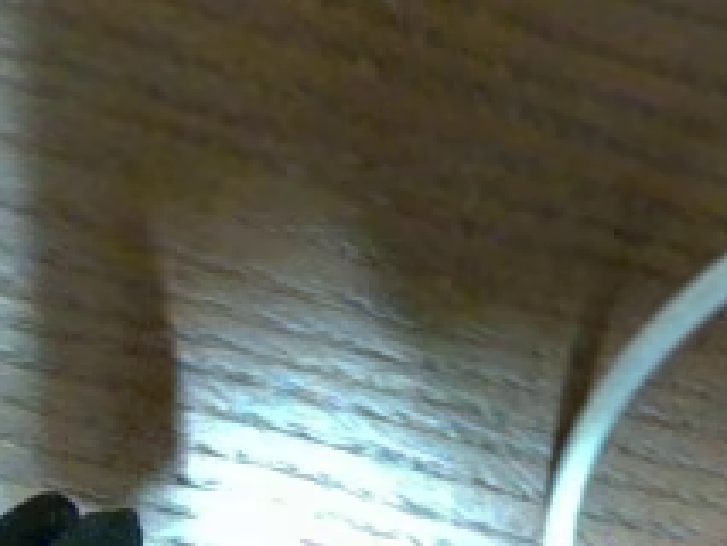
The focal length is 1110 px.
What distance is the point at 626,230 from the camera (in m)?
0.102

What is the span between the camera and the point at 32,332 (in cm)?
10.6

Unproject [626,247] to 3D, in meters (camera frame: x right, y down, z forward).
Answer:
(0.025, -0.002, 0.103)

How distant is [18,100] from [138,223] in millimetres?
15

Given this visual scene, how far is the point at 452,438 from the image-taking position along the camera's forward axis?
0.109 m

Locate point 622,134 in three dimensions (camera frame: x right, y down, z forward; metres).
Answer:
(0.024, -0.013, 0.099)

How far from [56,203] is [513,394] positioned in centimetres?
4.5

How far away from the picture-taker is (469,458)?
10.9cm

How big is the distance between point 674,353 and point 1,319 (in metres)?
0.062

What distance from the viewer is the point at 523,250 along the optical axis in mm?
103

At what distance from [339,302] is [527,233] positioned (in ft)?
0.061

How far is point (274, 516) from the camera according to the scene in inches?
4.38

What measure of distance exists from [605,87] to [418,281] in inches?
0.98

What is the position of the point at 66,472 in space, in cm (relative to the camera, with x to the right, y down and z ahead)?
(-2.7, 1.8, 11.0)

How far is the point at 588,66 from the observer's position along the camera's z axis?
0.320 feet

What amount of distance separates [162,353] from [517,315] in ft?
0.108

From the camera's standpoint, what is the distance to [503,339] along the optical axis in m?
0.105

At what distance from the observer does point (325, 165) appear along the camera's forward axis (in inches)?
3.97
